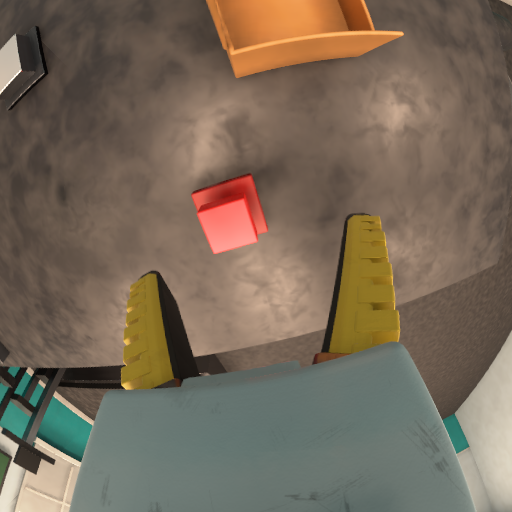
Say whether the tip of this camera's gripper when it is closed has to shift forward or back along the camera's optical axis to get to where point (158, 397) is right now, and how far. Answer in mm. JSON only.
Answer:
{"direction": "back", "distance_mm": 91}

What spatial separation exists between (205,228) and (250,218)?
0.147 feet

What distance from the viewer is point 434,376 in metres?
2.279

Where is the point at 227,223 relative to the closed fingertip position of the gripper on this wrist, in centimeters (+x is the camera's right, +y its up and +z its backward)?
(-2.6, 3.6, -9.7)

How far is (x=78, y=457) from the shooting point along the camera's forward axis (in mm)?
2068

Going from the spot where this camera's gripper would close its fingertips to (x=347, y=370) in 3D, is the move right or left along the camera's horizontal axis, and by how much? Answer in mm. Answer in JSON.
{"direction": "right", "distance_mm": 19}

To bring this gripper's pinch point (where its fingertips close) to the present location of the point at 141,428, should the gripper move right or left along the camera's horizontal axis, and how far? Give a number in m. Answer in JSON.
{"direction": "left", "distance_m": 0.024}

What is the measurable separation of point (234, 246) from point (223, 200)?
0.047 meters

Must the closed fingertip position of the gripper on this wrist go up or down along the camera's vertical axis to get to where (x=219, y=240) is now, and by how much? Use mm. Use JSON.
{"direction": "up", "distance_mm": 20}

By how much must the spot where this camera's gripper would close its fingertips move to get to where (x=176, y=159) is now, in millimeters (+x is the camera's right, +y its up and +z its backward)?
(-87, 112, -114)

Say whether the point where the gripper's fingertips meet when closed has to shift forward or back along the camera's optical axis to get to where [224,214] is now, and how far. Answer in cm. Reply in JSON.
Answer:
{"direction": "forward", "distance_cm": 9.2}

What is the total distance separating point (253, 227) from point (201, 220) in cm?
5.1

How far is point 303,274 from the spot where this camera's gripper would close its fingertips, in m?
0.208

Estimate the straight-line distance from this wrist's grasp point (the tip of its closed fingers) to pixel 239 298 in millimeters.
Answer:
221

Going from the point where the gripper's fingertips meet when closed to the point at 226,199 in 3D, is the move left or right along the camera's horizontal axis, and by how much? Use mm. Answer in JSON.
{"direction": "left", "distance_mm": 27}

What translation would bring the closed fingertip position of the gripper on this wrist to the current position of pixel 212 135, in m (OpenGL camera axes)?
(-0.045, 0.134, -0.103)

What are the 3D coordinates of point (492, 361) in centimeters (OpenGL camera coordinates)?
(381.1, -170.0, -246.6)

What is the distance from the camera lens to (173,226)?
294 millimetres

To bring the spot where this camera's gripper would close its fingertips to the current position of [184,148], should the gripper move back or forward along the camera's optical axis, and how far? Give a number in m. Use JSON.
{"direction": "forward", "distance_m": 0.108}

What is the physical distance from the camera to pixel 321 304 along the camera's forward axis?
0.366 m
